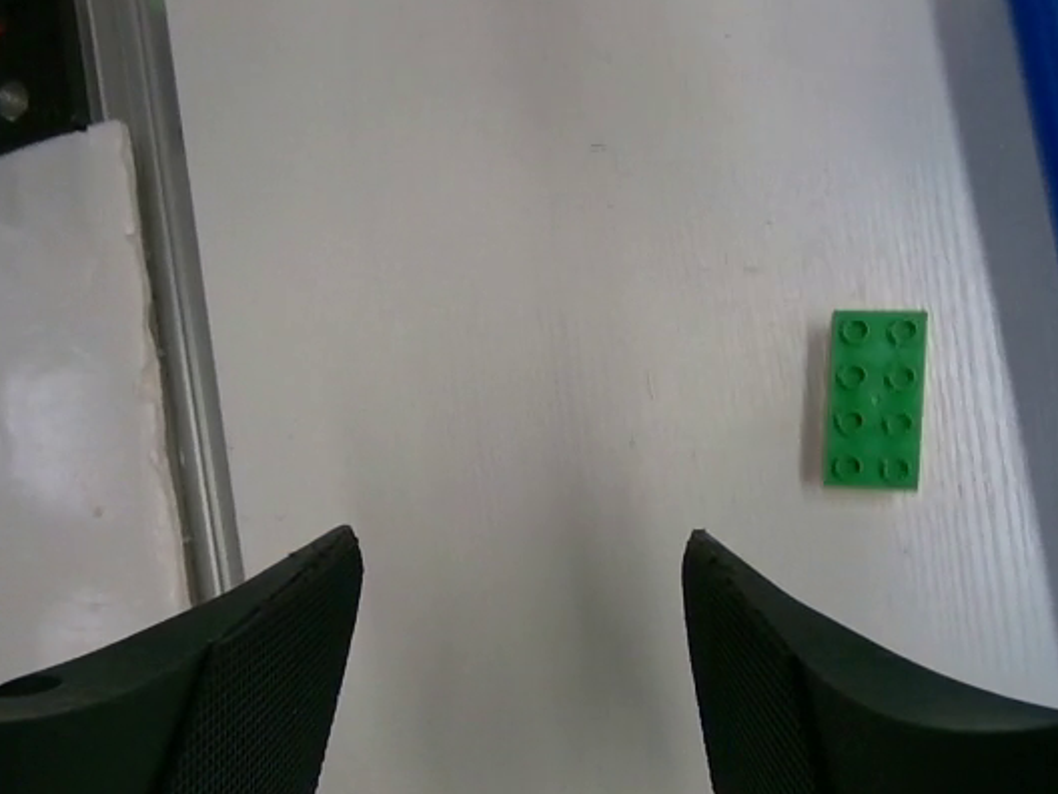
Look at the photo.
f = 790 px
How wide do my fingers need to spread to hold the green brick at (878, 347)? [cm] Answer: 3.1
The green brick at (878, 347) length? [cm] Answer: 6.2
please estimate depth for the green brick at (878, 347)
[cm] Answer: 27.4
